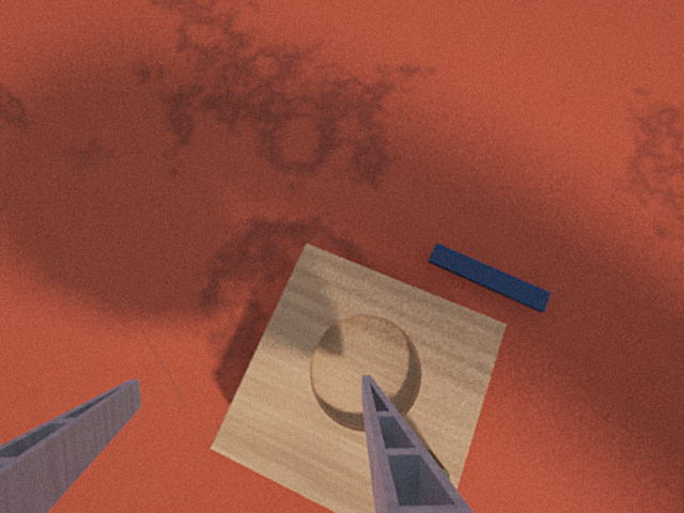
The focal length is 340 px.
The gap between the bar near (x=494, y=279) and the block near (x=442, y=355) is 22 millimeters.
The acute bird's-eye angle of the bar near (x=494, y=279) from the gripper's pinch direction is 27°.
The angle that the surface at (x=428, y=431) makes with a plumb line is 90°.
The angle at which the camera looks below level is 75°.
